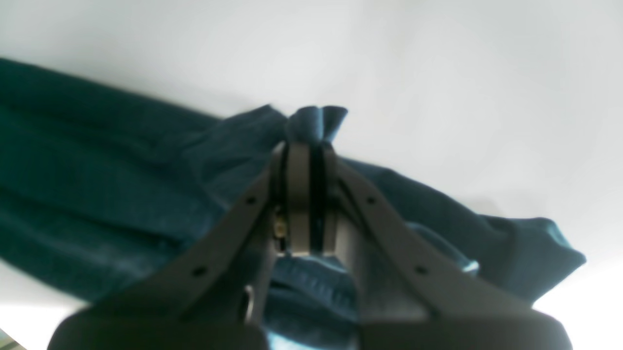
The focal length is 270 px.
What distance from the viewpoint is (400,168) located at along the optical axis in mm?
200

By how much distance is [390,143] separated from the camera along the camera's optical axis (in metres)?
0.201

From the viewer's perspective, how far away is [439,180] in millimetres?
201

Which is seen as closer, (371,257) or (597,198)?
(371,257)

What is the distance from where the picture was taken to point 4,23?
197 millimetres

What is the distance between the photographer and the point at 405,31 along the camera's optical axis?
0.204m

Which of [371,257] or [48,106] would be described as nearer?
[371,257]

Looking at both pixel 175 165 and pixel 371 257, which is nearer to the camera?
pixel 371 257

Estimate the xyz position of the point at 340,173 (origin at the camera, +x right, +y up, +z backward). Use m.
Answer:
(0.010, 0.001, -0.096)

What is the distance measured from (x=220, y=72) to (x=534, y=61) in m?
0.241

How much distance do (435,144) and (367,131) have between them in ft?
0.171

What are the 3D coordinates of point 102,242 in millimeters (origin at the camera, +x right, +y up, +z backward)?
(-138, -45, -175)

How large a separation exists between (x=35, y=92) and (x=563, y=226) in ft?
1.292

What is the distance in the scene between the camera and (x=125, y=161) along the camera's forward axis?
0.583 feet

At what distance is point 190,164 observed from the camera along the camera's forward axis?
0.581ft

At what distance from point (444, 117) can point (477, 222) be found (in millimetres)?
81

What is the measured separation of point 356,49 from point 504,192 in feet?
0.513

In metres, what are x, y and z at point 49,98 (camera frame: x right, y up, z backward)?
(-0.180, 0.053, -0.180)

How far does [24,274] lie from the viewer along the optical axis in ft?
0.582

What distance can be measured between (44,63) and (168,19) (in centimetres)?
9.6

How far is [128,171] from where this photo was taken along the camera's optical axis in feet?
0.579
